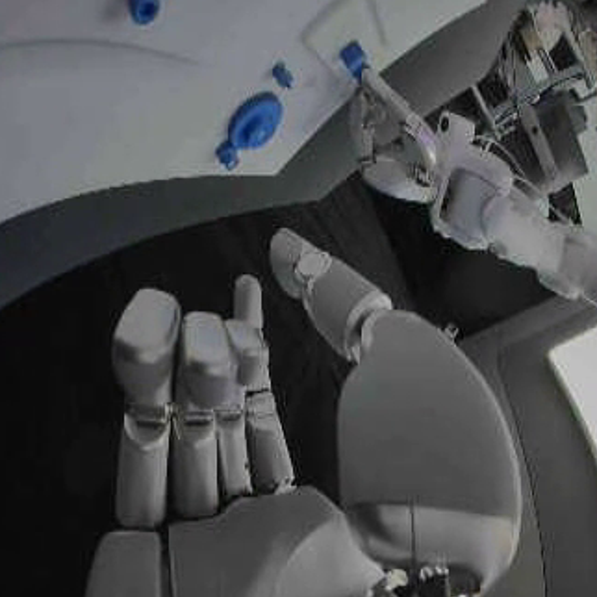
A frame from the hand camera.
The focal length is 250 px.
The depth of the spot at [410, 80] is 0.364 m.
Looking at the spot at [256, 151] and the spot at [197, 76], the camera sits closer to the spot at [197, 76].
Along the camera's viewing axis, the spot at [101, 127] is 0.123 m out.
